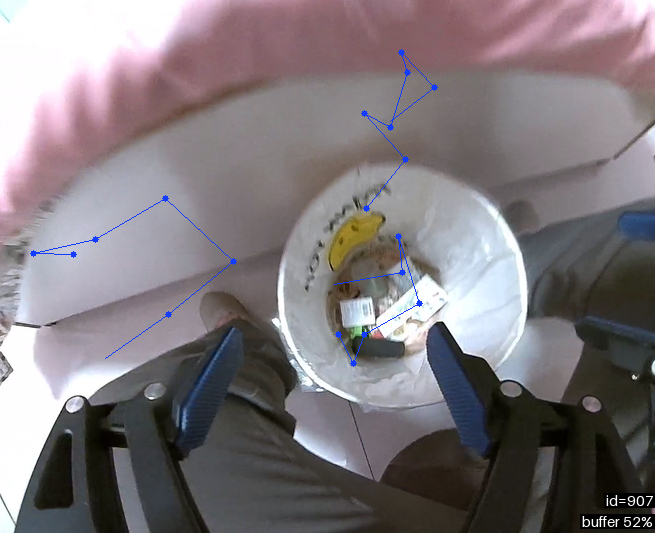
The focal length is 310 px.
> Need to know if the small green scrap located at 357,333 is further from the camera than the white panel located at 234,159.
Yes.
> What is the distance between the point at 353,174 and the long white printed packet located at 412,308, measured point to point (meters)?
Approx. 0.274 m.
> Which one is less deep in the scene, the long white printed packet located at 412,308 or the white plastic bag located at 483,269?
The white plastic bag.
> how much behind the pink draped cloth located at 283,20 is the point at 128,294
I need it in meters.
Approx. 0.415 m.
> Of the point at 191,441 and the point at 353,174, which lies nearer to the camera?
The point at 191,441.
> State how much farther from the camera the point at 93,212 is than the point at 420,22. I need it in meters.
Approx. 0.146 m.
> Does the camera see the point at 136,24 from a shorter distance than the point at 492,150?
Yes.
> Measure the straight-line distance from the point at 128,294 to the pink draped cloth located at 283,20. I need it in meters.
Approx. 0.572 m.
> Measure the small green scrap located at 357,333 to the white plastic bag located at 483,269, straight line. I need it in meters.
Approx. 0.240 m.
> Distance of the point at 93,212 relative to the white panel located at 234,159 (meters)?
Approx. 0.164 m.
